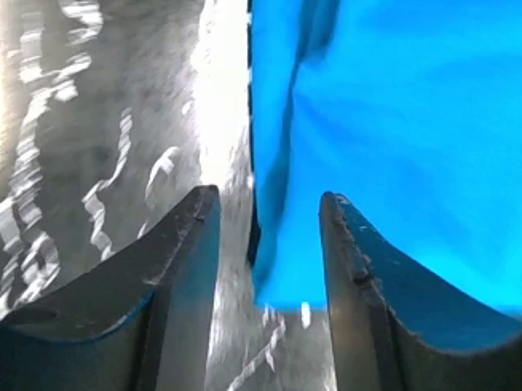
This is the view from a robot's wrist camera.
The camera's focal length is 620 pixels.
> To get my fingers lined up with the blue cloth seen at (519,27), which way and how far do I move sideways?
8.2 cm to the right or so.
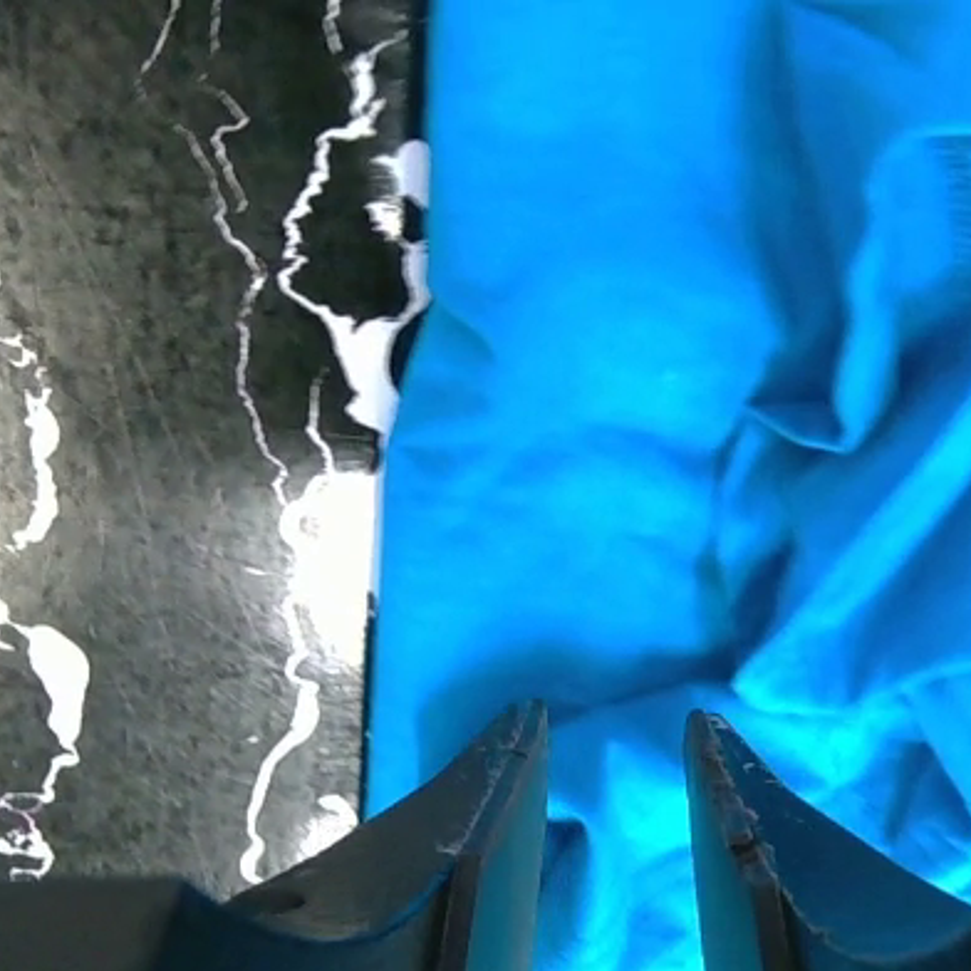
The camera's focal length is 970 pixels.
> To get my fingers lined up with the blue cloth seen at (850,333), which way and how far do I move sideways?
3.8 cm to the right or so.
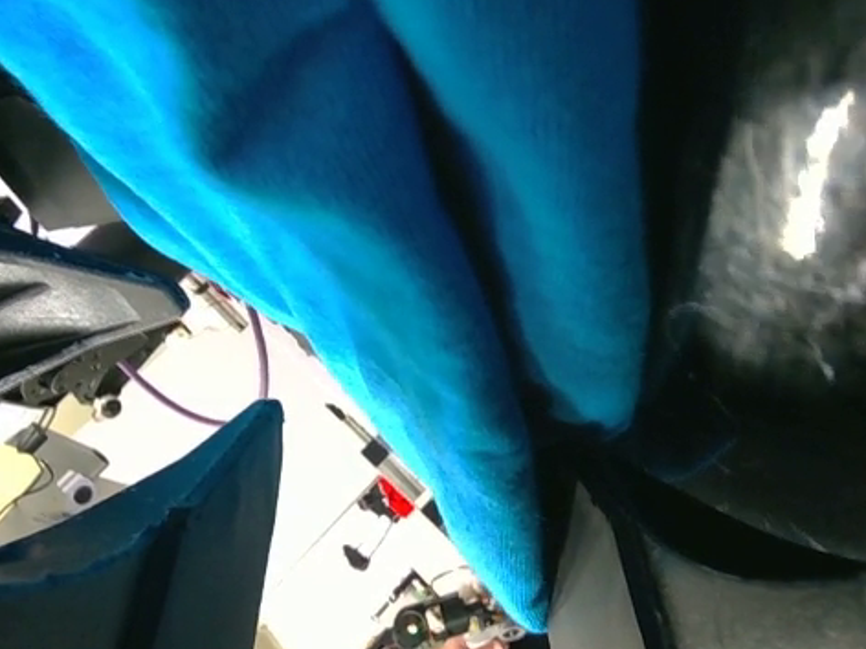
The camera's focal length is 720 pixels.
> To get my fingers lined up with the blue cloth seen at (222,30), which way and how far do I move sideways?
1.2 cm to the left or so.
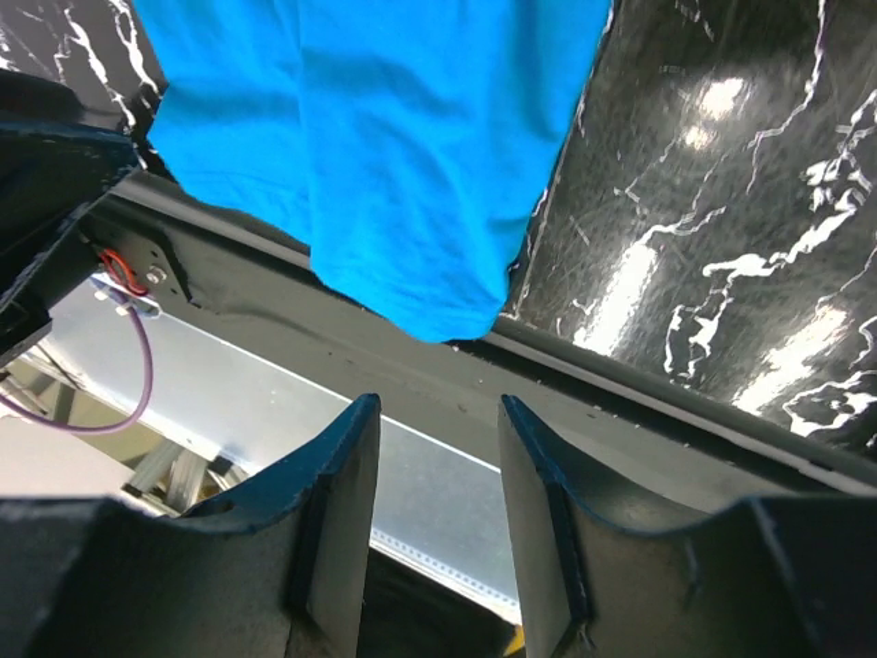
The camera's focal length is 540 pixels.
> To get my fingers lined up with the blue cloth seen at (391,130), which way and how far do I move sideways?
1.7 cm to the left or so.
